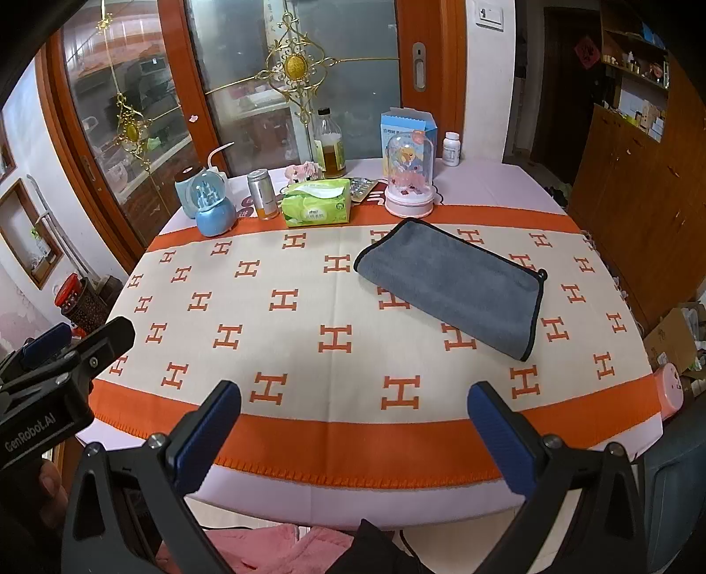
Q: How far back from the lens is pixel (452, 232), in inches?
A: 19.6
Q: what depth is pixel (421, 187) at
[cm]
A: 50.5
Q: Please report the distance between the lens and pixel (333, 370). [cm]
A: 34.9
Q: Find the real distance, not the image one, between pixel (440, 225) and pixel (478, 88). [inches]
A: 20.4
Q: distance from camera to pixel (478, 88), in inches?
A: 21.5
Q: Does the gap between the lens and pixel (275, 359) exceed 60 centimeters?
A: No
